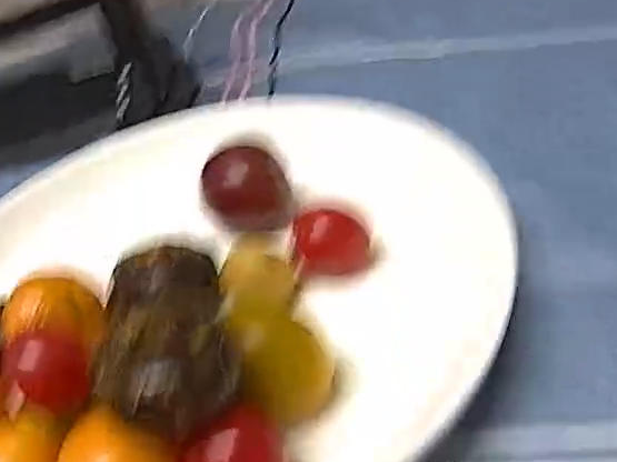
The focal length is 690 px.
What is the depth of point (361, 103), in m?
0.37
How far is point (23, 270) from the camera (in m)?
0.32
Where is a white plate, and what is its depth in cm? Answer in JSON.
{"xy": [413, 330], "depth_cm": 22.8}
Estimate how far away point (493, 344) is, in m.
0.18
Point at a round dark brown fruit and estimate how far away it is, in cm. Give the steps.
Position in the image: (246, 189)
Edge pixels: (201, 187), (289, 187)
Size in pixels = 289 − 201 = 88 px
Actual size ≈ 3.7 cm
Distance = focal length × actual size / size in pixels = 690 × 3.7 / 88 = 29.0 cm
